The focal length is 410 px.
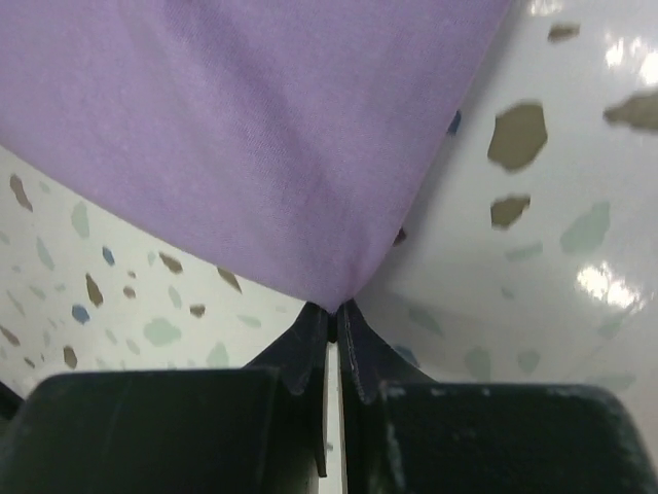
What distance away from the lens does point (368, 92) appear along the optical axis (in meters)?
0.12

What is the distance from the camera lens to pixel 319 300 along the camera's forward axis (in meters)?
0.14

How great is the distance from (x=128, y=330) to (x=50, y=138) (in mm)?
104

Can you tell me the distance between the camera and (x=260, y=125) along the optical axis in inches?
5.06

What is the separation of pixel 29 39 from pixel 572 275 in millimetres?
208

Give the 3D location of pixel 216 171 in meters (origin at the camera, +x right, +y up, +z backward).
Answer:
(-0.042, 0.028, -0.140)

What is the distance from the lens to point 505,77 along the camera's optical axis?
0.11 meters

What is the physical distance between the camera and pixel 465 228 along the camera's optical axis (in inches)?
4.94

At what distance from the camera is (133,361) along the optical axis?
0.23 metres

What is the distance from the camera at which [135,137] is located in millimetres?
151

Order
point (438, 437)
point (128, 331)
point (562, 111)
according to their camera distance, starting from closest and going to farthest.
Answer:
1. point (438, 437)
2. point (562, 111)
3. point (128, 331)

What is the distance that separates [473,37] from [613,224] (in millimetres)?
63

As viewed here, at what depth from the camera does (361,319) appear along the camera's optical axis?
113 mm

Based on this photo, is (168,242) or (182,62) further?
(168,242)

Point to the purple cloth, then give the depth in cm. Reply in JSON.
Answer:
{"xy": [257, 134], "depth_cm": 12.9}

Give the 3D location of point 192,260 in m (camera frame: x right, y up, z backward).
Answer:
(-0.064, -0.003, -0.178)

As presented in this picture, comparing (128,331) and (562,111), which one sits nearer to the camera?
(562,111)

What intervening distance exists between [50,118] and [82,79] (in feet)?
0.08
